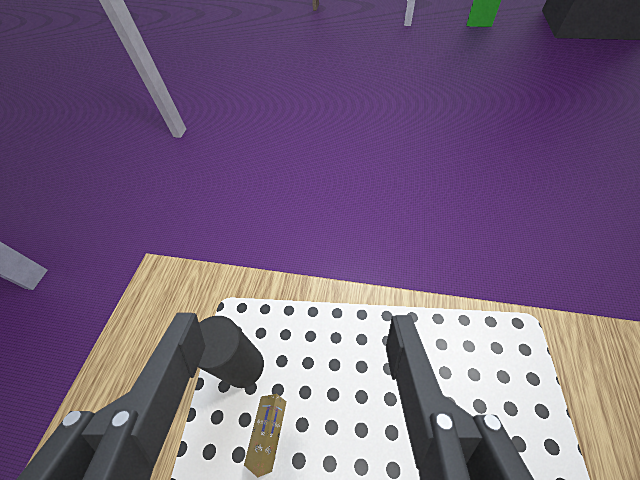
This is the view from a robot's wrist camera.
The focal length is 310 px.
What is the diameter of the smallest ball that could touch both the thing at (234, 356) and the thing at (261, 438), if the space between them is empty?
0.5 in.
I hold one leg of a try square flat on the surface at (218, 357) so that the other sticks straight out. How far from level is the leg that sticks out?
90 deg.
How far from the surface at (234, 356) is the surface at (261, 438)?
2.5 in.
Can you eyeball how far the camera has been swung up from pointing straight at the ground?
34 deg.
